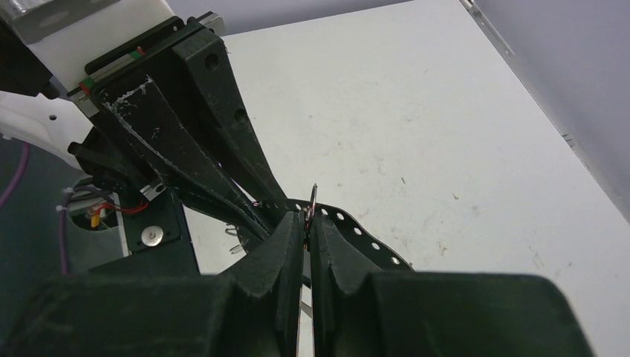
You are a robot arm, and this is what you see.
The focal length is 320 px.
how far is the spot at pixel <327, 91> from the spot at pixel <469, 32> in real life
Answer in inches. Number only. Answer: 15.0
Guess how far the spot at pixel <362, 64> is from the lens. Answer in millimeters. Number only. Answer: 638
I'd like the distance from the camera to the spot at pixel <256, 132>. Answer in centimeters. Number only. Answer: 54.7
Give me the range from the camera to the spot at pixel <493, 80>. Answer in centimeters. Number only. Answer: 66.2
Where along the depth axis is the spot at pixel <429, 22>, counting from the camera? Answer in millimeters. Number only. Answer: 711
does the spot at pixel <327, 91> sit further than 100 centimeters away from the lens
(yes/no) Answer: no
